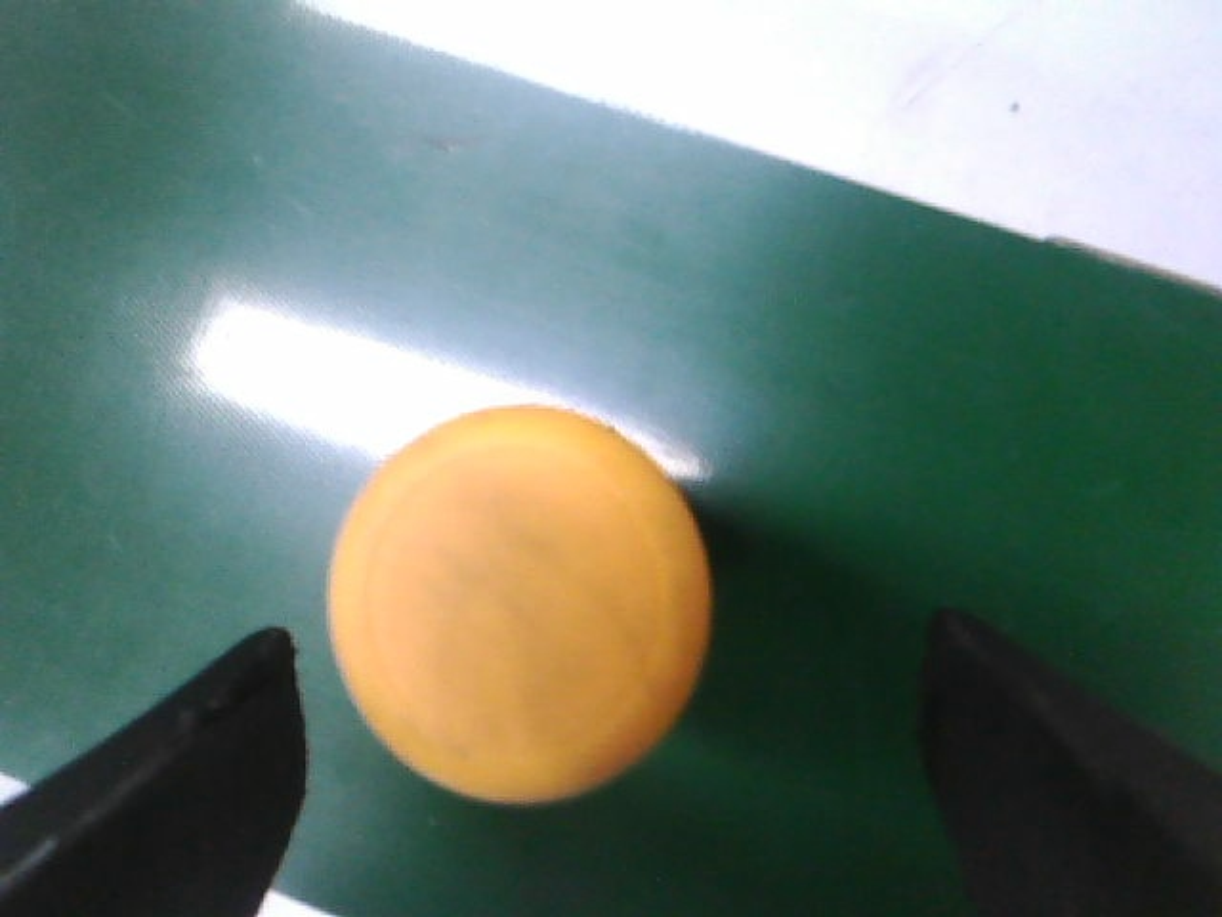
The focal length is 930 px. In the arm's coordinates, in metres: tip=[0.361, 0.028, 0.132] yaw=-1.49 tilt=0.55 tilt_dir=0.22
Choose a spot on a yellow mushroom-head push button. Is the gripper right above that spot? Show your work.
Yellow mushroom-head push button: at (518, 602)
Spot straight below the gripper: (623, 693)
Gap right in the picture ≈ -0.010 m
Gap up in the picture ≈ 0.012 m
Picture right, in the arm's axes = (cos(yaw), sin(yaw)) = (cos(-1.49), sin(-1.49)) = (0.081, -0.997)
Picture up, in the arm's axes = (-sin(yaw), cos(yaw)) = (0.997, 0.081)
Move = gap right × picture right + gap up × picture up = -0.010 × (0.081, -0.997) + 0.012 × (0.997, 0.081) = (0.011, 0.011) m
New position = tip + move = (0.361, 0.028) + (0.011, 0.011) = (0.372, 0.039) m
Distance to move = √(0.011² + 0.011²) = 0.016 m
Lined up (within 0.02 m)? 0.016 < 0.02, so yes
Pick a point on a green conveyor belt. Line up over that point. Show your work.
Green conveyor belt: at (900, 440)
Spot straight below the gripper: (623, 693)
Gap right in the picture ≈ 0.045 m
Gap up in the picture ≈ 0.038 m
Picture right, in the arm's axes = (cos(yaw), sin(yaw)) = (cos(-1.49), sin(-1.49)) = (0.081, -0.997)
Picture up, in the arm's axes = (-sin(yaw), cos(yaw)) = (0.997, 0.081)
Move = gap right × picture right + gap up × picture up = 0.045 × (0.081, -0.997) + 0.038 × (0.997, 0.081) = (0.042, -0.042) m
New position = tip + move = (0.361, 0.028) + (0.042, -0.042) = (0.403, -0.014) m
Distance to move = √(0.042² + (-0.042)²) = 0.059 m
Already lined up (within 0.02 m)? 0.059 ≥ 0.02, so no
